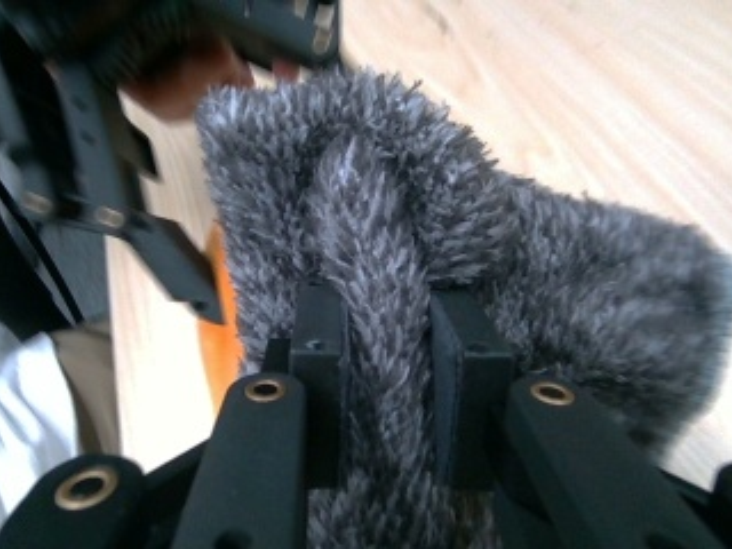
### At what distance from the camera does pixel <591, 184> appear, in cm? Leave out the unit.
26.5

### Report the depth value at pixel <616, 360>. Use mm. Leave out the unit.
96

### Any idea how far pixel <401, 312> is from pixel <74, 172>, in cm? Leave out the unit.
11.6

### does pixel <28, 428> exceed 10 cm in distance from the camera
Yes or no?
Yes.

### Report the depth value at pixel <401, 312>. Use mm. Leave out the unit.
84

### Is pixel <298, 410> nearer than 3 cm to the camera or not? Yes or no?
No.

